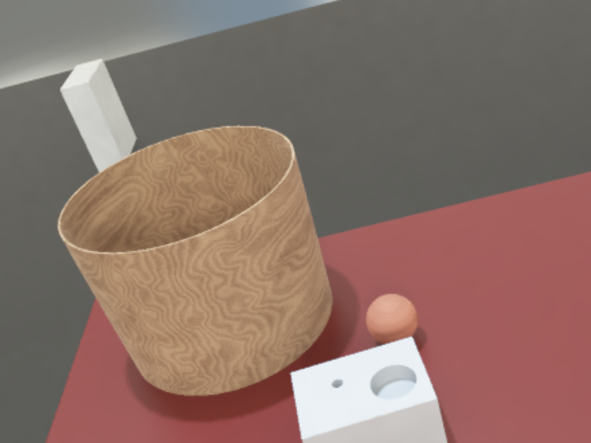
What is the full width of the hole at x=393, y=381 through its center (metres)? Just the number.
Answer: 0.02
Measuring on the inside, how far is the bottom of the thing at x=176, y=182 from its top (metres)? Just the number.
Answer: 0.10
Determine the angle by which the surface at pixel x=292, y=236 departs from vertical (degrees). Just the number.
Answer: 2
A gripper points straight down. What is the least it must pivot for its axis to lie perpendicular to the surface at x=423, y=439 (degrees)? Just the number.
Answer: 90
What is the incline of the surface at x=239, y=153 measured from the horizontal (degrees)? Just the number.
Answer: 89
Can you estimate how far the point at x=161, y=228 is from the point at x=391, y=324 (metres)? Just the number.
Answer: 0.19
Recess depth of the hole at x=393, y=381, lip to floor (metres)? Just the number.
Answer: 0.01
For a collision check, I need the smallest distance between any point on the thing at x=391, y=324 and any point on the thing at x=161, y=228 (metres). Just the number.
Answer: 0.03
